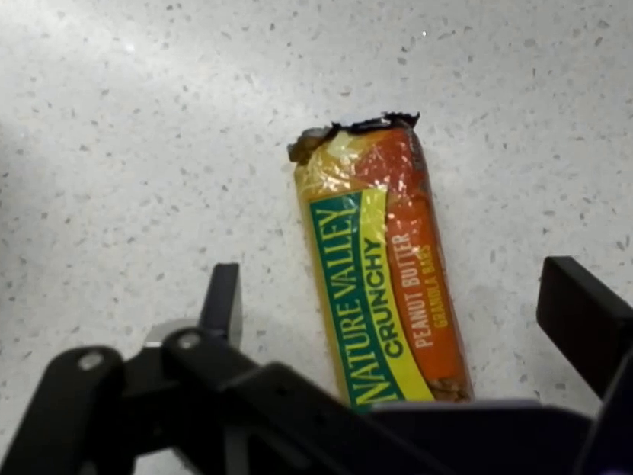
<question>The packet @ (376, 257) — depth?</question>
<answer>17.2 cm</answer>
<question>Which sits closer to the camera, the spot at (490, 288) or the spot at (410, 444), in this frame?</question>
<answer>the spot at (410, 444)</answer>
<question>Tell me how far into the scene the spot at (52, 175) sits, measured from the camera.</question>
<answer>19.5 cm</answer>
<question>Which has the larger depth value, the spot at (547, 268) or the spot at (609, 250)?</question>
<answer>the spot at (609, 250)</answer>
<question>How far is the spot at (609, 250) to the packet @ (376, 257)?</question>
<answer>8.8 cm</answer>
